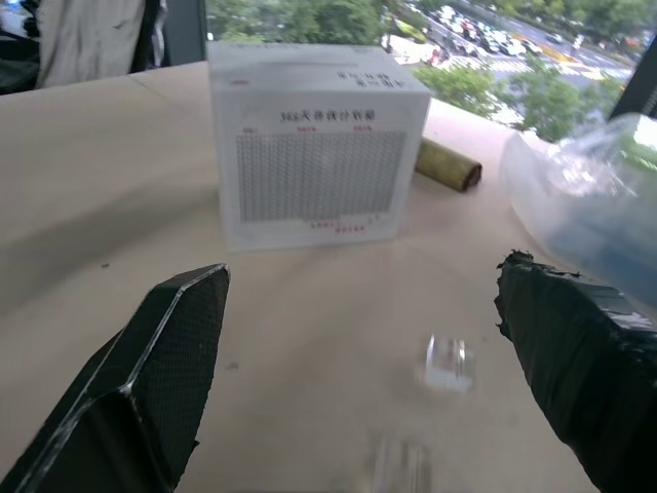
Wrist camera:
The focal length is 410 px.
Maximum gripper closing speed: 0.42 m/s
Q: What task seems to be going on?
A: The gripper seems to be moving in to pick up a small clear piece from the table.
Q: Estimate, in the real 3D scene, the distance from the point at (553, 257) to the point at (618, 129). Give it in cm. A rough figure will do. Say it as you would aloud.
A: fourteen centimetres
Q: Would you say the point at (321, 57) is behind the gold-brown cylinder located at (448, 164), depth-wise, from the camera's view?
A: no
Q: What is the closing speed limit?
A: 0.42 m/s
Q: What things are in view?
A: White box, gold-brown cylinder, clear pieces, translucent plastic item, black gripper fingers, table, window
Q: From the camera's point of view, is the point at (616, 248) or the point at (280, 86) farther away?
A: the point at (616, 248)
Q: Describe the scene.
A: Two black gripper fingers reach over a pale tabletop, with small clear pieces lying between and below them. Behind them are a white box with a printed grid, a gold-brown cylinder and a translucent plastic bag or container. A window behind the table looks out on trees and a road with parked vehicles.
